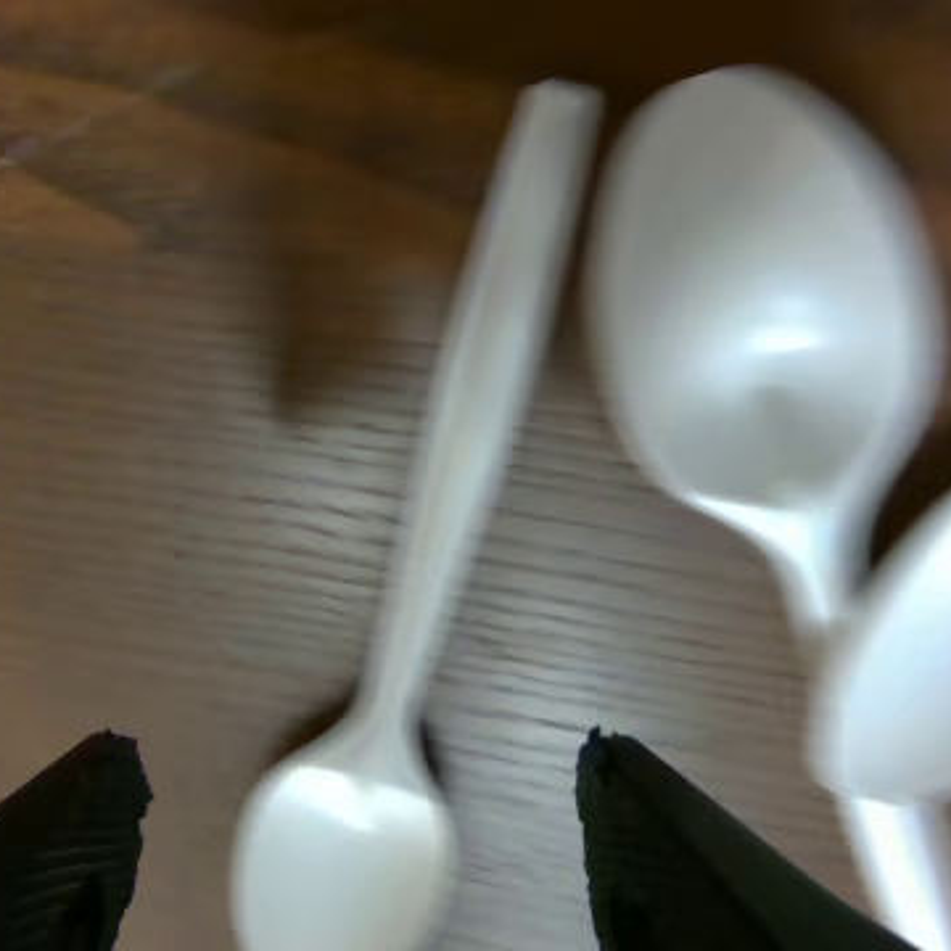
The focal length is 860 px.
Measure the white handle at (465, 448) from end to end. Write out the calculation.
Actual span ~ 10.2 cm
Endpoints: (394, 716), (563, 83)
Span in the image = sqrt((563 - 394)**2 + (716 - 83)**2) = 655 px
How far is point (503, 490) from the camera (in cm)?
13.2
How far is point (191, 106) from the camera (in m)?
0.115
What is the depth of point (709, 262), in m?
0.104
